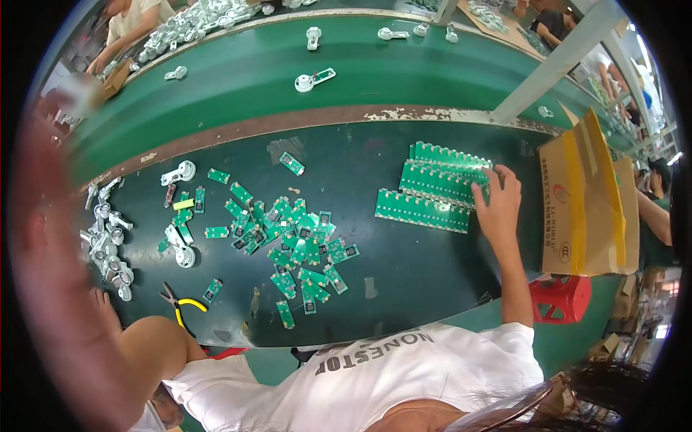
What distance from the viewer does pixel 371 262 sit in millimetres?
365

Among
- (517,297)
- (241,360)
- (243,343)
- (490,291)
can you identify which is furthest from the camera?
(490,291)

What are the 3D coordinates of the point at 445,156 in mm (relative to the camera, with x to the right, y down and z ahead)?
(188, -108, 393)

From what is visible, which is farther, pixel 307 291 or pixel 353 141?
pixel 353 141

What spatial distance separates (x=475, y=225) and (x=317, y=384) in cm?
38.7

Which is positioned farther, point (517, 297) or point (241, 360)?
point (517, 297)

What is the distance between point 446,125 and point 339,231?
0.316m

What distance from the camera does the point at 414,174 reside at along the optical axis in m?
0.373

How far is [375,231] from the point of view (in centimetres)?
37.5

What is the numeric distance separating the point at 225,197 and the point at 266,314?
0.731ft

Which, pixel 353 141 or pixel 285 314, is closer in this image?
pixel 285 314

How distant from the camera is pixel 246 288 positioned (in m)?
0.343

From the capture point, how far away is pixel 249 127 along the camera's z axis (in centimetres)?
38.7

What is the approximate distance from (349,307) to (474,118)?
48.5 cm

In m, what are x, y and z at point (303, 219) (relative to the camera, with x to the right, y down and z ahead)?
(-0.073, 0.013, 0.364)

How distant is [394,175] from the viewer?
390 millimetres

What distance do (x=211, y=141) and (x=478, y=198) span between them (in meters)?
0.526

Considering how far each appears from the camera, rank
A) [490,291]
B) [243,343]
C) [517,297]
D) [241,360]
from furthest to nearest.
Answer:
[490,291] > [243,343] > [517,297] > [241,360]

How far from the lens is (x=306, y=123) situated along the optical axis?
1.305ft

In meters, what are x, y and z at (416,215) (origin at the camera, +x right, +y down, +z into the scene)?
(0.120, 0.005, 0.380)

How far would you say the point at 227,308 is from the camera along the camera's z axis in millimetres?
333

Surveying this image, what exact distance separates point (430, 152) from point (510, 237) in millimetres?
214

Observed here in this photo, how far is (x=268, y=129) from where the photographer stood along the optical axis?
39.2 centimetres
